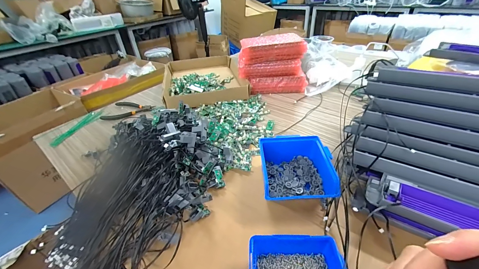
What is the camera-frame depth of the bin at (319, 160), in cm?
39.7
